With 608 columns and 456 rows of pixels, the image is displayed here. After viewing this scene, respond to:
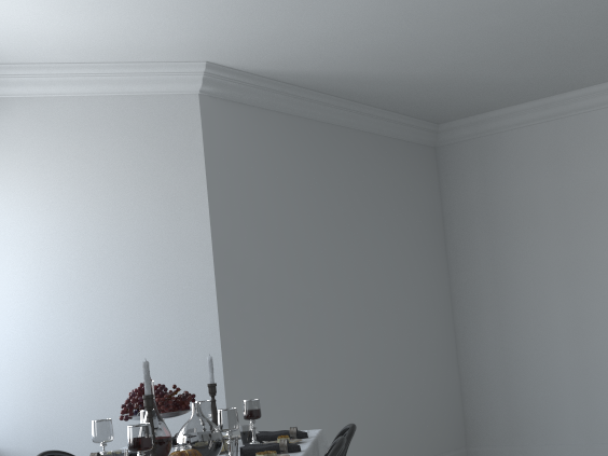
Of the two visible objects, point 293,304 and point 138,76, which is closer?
point 138,76

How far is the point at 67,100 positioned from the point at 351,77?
2201 mm

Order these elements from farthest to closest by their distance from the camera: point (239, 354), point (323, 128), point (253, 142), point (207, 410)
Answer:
point (323, 128), point (253, 142), point (239, 354), point (207, 410)

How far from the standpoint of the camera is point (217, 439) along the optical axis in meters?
3.85

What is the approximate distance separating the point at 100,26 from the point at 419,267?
4172 millimetres

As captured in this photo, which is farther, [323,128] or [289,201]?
[323,128]

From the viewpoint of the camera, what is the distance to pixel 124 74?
6707mm

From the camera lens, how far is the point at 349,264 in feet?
26.6

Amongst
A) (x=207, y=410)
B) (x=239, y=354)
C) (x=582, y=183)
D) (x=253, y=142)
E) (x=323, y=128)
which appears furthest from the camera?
(x=582, y=183)

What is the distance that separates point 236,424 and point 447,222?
604cm

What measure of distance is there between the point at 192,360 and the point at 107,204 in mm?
1229

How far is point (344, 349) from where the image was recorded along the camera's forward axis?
7.85 metres

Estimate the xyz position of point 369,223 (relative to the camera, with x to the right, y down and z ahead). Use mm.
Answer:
(575, -36, 8433)

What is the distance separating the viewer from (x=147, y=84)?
677cm

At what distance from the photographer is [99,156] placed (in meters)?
6.67

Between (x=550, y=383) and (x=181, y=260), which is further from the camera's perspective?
(x=550, y=383)

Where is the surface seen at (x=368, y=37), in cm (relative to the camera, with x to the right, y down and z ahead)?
(44, -130, 662)

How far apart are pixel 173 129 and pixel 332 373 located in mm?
2351

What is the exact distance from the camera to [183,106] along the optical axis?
6.88m

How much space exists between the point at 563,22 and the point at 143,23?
2.87m

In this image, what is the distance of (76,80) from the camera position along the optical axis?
6.64 m

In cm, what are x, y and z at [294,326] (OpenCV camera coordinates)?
(-7, 76, 737)

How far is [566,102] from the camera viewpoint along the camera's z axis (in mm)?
8689
